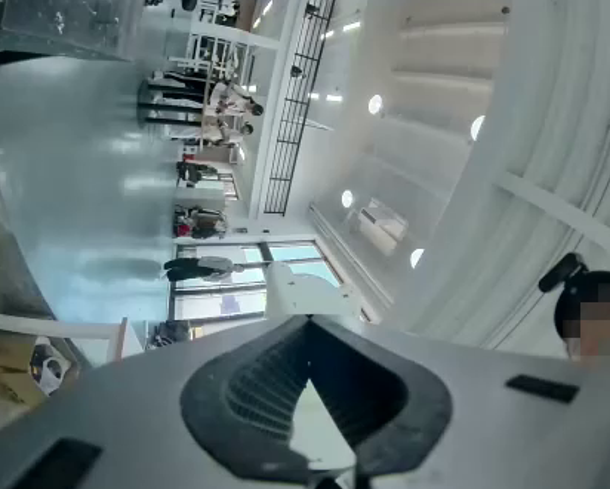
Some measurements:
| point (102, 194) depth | 141.9 centimeters. |
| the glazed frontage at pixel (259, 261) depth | 660.1 centimeters. |
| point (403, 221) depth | 551.9 centimeters. |
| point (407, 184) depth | 564.7 centimeters. |
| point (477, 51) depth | 319.3 centimeters. |
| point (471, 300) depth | 159.4 centimeters. |
